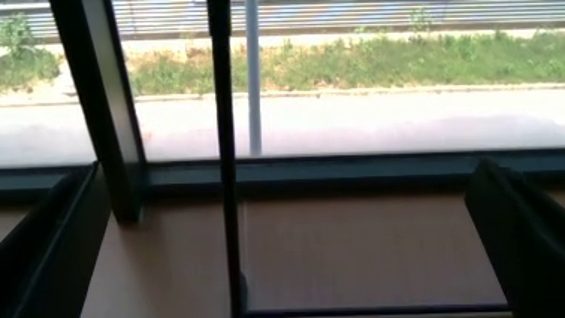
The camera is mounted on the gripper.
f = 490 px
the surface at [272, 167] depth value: 140 cm
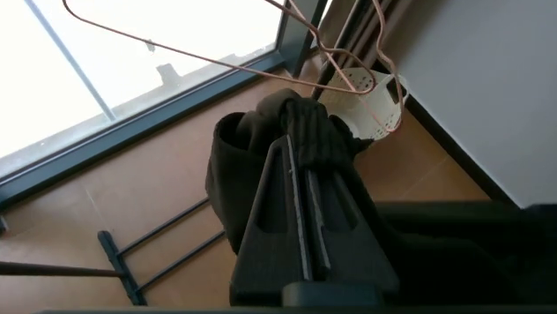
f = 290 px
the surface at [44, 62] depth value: 100 cm
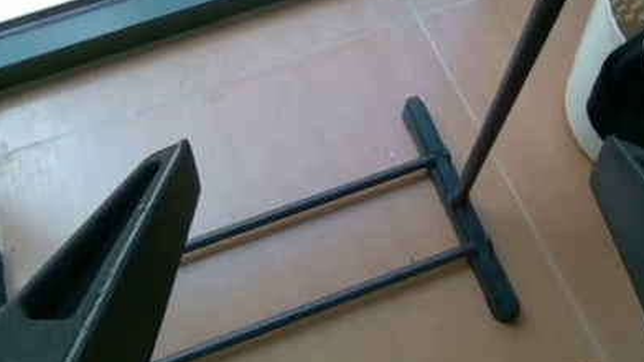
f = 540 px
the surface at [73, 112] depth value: 104 cm
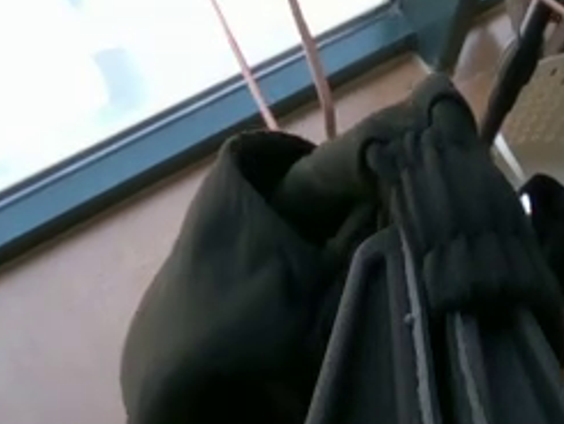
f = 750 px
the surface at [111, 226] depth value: 150 cm
